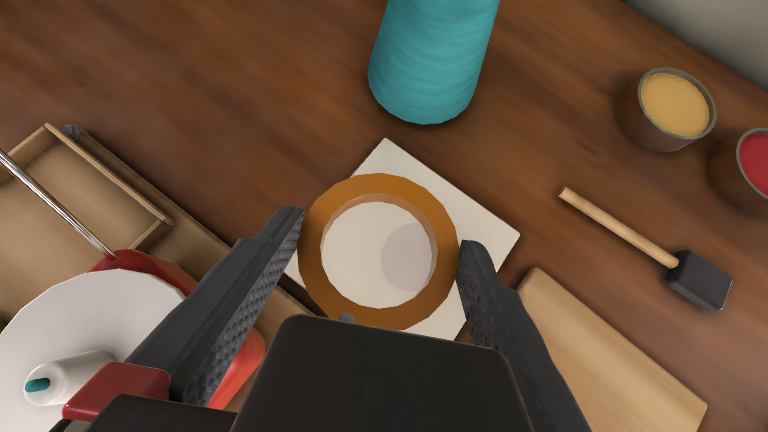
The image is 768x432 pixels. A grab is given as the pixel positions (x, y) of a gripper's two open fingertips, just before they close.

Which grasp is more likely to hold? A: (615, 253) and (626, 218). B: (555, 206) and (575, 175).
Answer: A

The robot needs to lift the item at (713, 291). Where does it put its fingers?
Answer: [[626, 257], [639, 229]]

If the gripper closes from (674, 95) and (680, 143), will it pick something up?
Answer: No

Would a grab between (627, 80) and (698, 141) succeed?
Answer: Yes

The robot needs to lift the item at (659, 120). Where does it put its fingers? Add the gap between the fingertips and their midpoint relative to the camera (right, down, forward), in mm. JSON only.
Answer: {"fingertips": [[625, 81], [690, 152]], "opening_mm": 90, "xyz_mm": [264, -97, 355]}

